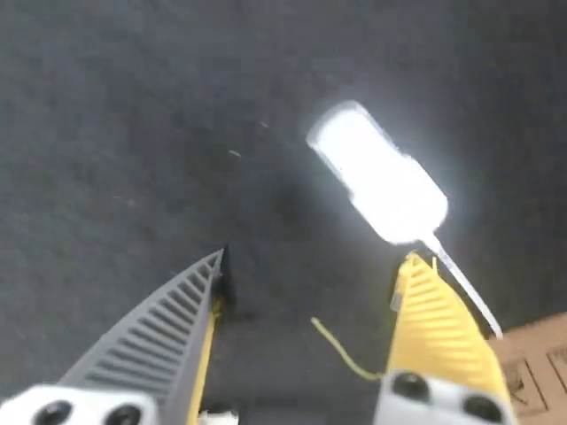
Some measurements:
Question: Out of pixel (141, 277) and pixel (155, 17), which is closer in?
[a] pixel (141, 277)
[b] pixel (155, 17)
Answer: b

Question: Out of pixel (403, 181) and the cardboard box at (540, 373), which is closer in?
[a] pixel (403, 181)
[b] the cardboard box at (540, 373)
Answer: a

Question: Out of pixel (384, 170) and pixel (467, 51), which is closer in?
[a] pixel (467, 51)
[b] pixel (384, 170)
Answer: a

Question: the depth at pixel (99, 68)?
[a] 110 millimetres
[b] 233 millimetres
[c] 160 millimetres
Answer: a

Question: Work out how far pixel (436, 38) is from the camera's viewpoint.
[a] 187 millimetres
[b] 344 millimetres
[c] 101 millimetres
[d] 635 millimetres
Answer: c

